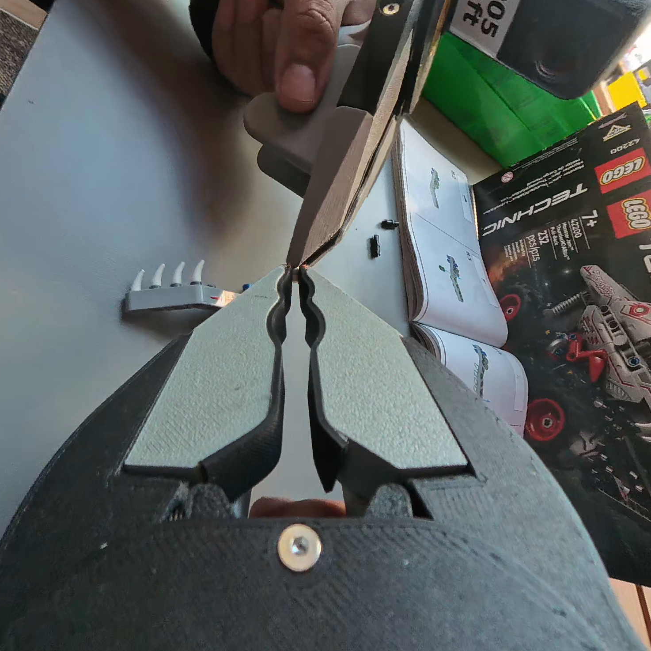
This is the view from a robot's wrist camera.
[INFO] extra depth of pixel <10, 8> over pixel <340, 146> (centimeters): 59.0
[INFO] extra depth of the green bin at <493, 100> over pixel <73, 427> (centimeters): 26.3
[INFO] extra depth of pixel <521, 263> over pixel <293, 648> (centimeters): 29.1
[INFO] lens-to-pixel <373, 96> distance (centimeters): 12.8
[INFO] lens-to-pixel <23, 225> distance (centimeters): 11.8
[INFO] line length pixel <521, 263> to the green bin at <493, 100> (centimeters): 18.9
